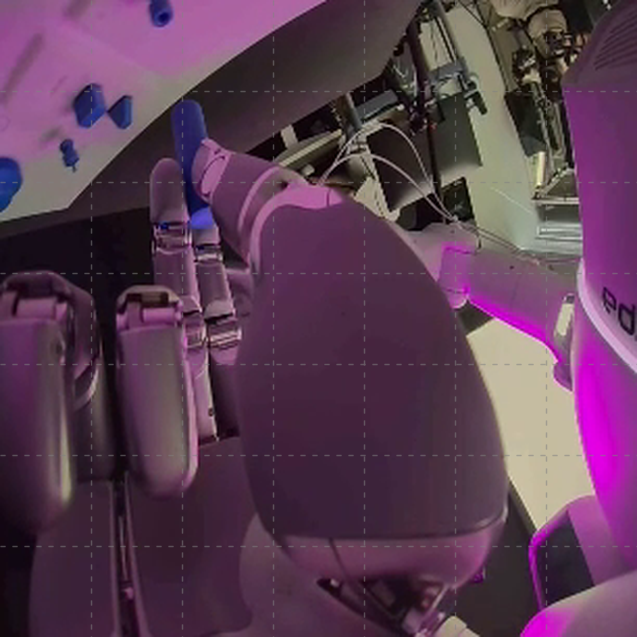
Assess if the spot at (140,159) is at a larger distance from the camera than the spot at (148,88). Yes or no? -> Yes
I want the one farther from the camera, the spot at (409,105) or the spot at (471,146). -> The spot at (471,146)
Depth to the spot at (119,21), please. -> 3.6 inches
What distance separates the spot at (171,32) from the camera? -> 5.1 inches
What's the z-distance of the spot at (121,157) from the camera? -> 10.1 inches
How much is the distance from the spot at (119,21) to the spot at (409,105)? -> 32.5 inches
